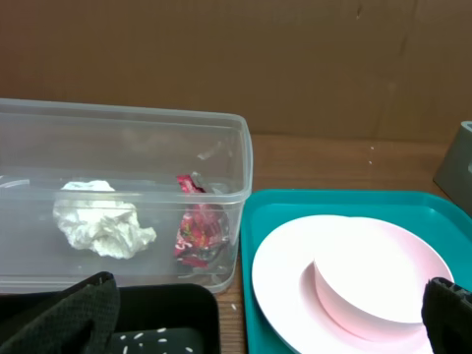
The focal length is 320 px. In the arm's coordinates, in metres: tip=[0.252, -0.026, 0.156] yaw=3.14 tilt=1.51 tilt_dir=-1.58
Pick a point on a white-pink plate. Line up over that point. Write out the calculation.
White-pink plate: pixel (312, 333)
Where the gripper would land: below the image
Error right in the image ≈ 0.052 m
Error up in the image ≈ 0.094 m
Image right, in the arm's axes = (cos(yaw), sin(yaw)) = (cos(3.14), sin(3.14)) = (-1.000, 0.002)
Image up, in the arm's axes = (-sin(yaw), cos(yaw)) = (-0.002, -1.000)
Move = error right × image right + error up × image up = 0.052 × (-1.000, 0.002) + 0.094 × (-0.002, -1.000) = (-0.052, -0.094) m
Goal = tip + move = (0.252, -0.026) + (-0.052, -0.094) = (0.200, -0.120) m
Distance to move = √((-0.052)² + (-0.094)²) = 0.107 m
Already lined up (within 0.02 m)? 0.107 ≥ 0.02, so no
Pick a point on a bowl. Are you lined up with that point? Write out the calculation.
Bowl: pixel (377, 265)
Where the gripper would land: below the image
Error right in the image ≈ 0.124 m
Error up in the image ≈ 0.168 m
Image right, in the arm's axes = (cos(yaw), sin(yaw)) = (cos(3.14), sin(3.14)) = (-1.000, 0.002)
Image up, in the arm's axes = (-sin(yaw), cos(yaw)) = (-0.002, -1.000)
Move = error right × image right + error up × image up = 0.124 × (-1.000, 0.002) + 0.168 × (-0.002, -1.000) = (-0.124, -0.168) m
Goal = tip + move = (0.252, -0.026) + (-0.124, -0.168) = (0.128, -0.194) m
Distance to move = √((-0.124)² + (-0.168)²) = 0.209 m
Lined up (within 0.02 m)? 0.209 ≥ 0.02, so no
